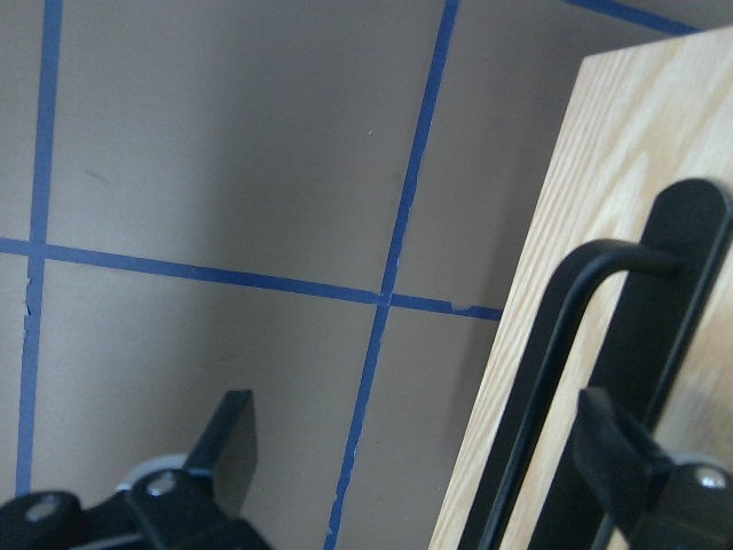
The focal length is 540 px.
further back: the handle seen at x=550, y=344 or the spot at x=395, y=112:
spot at x=395, y=112
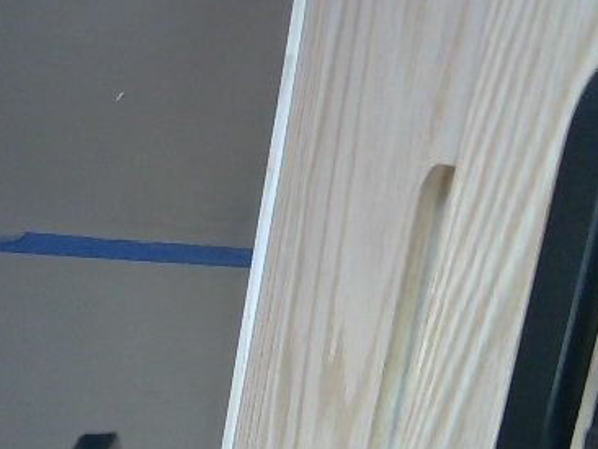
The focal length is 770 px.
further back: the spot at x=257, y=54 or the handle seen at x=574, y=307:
spot at x=257, y=54
